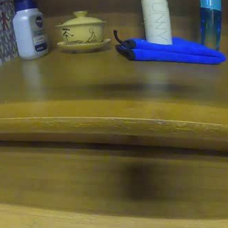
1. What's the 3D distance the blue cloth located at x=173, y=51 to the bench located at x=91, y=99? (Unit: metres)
Around 0.180 m
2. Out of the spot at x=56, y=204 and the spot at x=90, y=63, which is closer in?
The spot at x=56, y=204
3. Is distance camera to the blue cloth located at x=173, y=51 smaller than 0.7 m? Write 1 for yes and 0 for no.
1
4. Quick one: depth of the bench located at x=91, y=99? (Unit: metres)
Around 0.172 m
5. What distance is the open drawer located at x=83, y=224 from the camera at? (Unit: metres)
Around 0.187 m
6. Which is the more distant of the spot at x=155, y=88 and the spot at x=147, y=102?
The spot at x=155, y=88
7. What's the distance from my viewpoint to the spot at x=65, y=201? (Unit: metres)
Around 0.214 m
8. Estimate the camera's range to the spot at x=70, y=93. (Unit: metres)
Around 0.187 m
